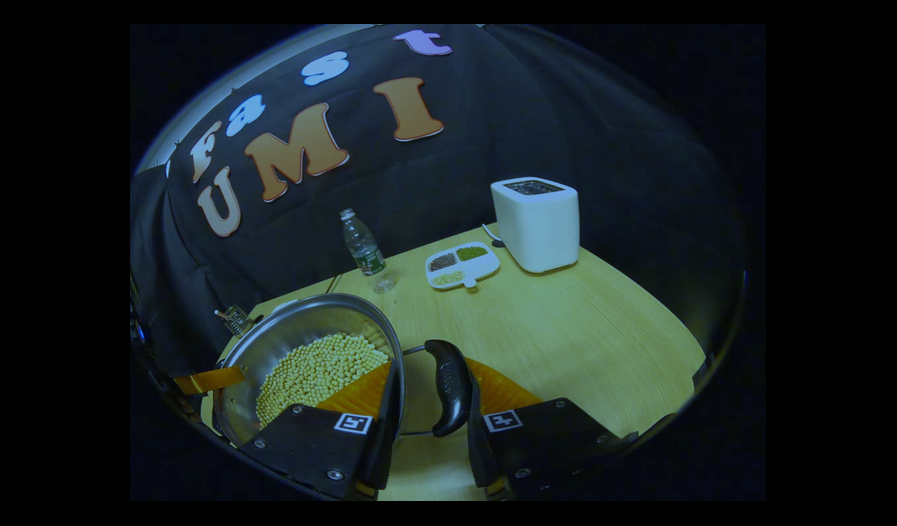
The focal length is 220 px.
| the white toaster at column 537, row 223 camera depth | 32.5 cm |
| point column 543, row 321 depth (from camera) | 28.5 cm |
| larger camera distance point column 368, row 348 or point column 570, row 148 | point column 570, row 148 |
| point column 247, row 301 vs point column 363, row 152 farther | point column 247, row 301 |
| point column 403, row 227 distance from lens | 69.9 cm |
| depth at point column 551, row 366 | 21.5 cm |
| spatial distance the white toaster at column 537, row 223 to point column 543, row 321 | 17.8 cm |
